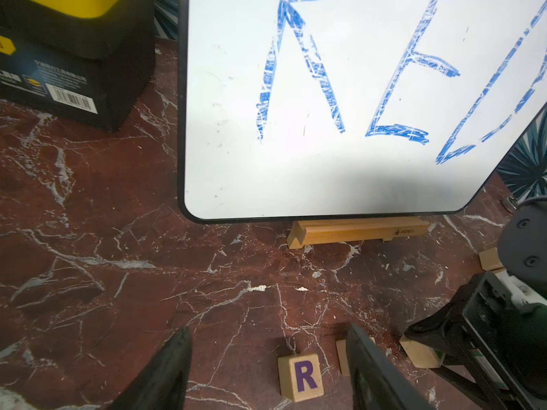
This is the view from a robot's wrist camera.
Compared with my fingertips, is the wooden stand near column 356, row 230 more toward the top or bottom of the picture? top
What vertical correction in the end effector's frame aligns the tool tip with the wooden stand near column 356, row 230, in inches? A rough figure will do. down by 2
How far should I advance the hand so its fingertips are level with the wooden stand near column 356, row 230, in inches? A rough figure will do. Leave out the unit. 6
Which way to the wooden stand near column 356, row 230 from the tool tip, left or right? right
